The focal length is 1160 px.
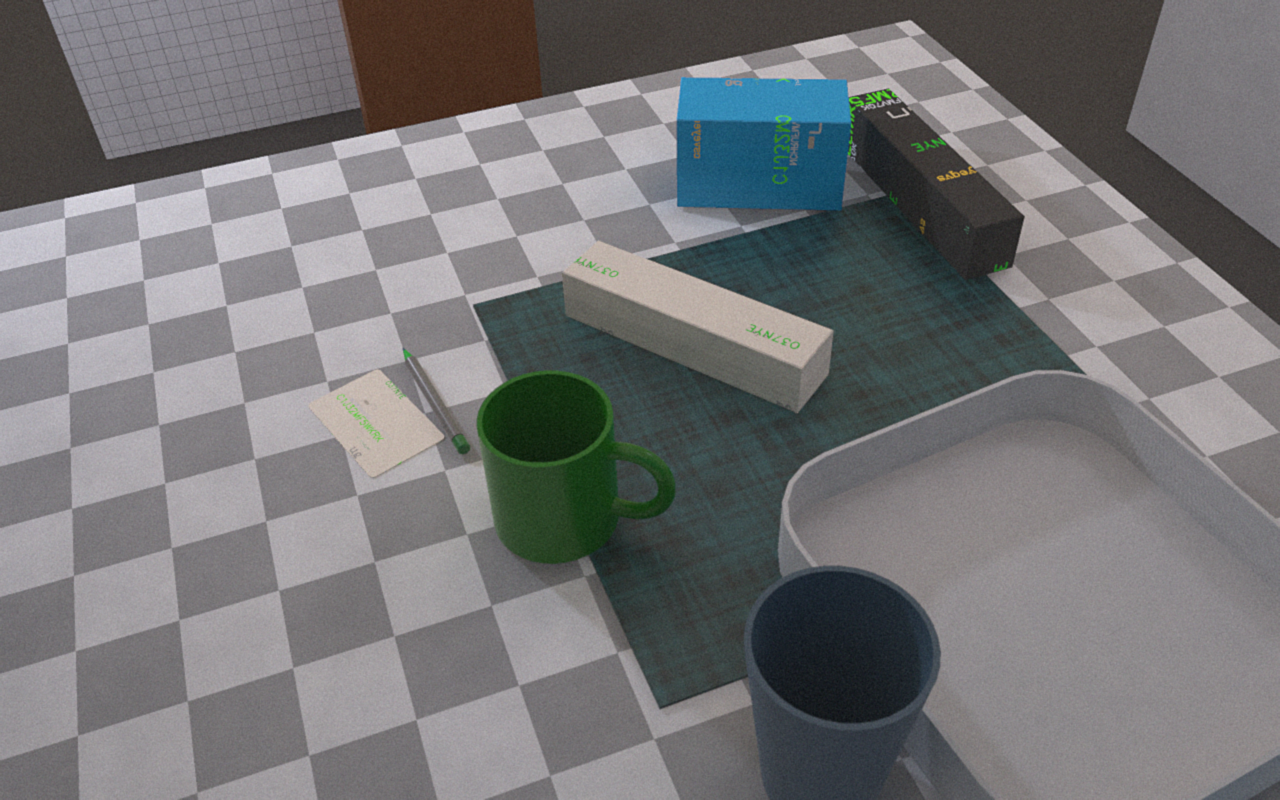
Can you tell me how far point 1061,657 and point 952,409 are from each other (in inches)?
6.17

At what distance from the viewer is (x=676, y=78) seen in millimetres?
1062

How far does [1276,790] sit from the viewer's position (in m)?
0.554

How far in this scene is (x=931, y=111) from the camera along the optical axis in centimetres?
100.8

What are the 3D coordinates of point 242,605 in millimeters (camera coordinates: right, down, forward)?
(-222, 115, 650)

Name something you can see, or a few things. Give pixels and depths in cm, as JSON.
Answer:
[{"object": "box", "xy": [699, 325], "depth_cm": 74.7}, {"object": "mug", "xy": [565, 490], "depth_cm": 62.0}]

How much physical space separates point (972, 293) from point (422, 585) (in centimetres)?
43.5

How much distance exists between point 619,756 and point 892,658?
0.147 meters

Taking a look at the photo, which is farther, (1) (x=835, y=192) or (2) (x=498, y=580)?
(1) (x=835, y=192)

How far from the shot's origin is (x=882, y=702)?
54.6 centimetres

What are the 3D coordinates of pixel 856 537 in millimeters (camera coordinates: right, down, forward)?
(124, 79, 665)

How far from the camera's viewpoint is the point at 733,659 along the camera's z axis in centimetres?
61.2

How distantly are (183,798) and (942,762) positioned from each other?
0.365 metres

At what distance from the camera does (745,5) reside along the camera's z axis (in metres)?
2.536

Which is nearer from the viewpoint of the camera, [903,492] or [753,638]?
[753,638]

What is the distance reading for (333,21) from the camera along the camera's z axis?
6.995 ft

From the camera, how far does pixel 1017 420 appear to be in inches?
28.63

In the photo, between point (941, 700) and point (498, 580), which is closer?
point (941, 700)
